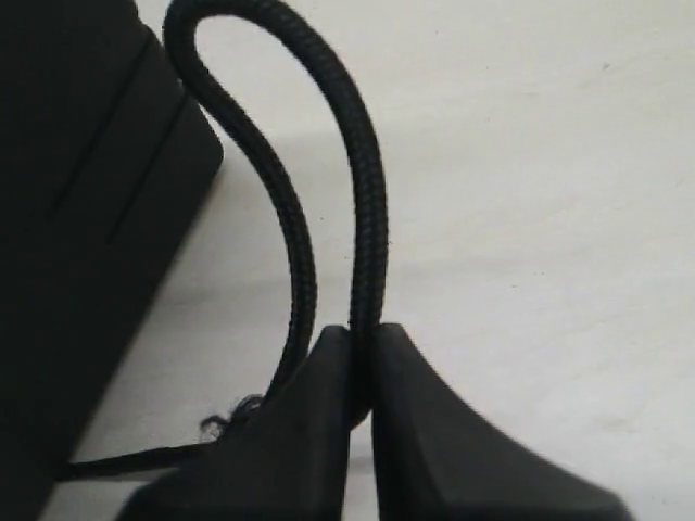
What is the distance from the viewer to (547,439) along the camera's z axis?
0.691ft

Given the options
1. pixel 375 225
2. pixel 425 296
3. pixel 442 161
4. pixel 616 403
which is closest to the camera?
pixel 375 225

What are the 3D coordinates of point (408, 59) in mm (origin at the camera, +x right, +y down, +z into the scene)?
(36, -104, 309)

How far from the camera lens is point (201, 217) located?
29.8 cm

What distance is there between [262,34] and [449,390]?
315 mm

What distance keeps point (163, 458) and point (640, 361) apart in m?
0.208

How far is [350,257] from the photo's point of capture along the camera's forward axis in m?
0.265

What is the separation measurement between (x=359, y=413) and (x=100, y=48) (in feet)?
0.556

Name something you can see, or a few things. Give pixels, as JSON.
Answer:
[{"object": "case", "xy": [65, 218]}]

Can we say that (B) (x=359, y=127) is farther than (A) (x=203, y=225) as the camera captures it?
No

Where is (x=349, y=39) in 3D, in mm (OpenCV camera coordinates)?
(1, -122, 328)

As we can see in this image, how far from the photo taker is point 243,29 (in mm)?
356

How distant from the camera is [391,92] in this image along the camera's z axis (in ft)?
0.991

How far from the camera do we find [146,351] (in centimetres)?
27.2

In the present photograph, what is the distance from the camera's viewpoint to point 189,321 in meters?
0.273

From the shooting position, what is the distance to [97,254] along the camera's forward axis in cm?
22.8

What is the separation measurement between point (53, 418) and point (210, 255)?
0.336 feet

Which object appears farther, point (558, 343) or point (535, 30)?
point (535, 30)
